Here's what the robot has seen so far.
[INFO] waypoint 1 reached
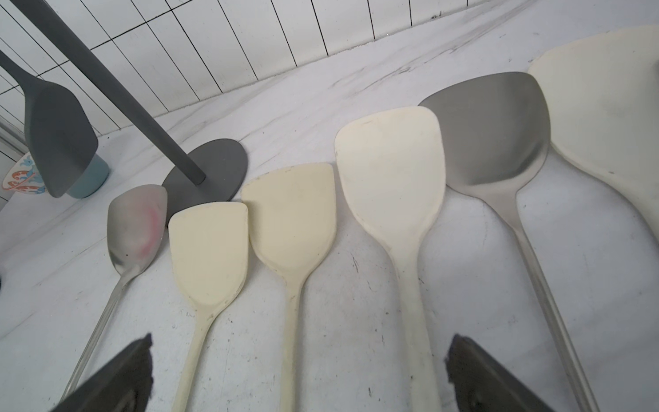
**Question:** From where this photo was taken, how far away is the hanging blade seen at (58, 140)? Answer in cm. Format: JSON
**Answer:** {"value_cm": 25.1}

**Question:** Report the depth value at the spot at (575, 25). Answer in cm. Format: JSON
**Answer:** {"value_cm": 33.4}

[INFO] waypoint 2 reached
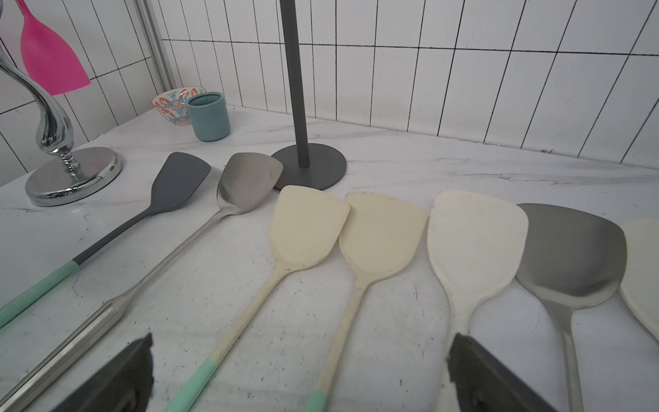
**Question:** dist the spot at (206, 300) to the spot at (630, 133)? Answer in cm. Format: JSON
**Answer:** {"value_cm": 61.6}

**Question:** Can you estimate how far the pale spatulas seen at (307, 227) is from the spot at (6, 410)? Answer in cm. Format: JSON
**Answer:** {"value_cm": 30.7}

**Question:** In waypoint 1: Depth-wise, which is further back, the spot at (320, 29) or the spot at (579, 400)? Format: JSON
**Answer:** {"value": "spot at (320, 29)"}

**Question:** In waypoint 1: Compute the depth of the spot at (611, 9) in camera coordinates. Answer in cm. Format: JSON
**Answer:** {"value_cm": 33.0}

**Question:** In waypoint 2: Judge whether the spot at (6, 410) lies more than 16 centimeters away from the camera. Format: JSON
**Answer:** {"value": true}

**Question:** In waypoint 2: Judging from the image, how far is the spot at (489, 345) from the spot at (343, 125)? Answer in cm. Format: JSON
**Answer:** {"value_cm": 44.0}

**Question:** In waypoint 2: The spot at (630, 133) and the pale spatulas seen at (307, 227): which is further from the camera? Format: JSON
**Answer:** {"value": "spot at (630, 133)"}

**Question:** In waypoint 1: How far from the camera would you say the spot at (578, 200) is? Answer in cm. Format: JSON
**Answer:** {"value_cm": 23.5}

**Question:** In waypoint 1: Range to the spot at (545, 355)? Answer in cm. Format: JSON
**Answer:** {"value_cm": 19.4}

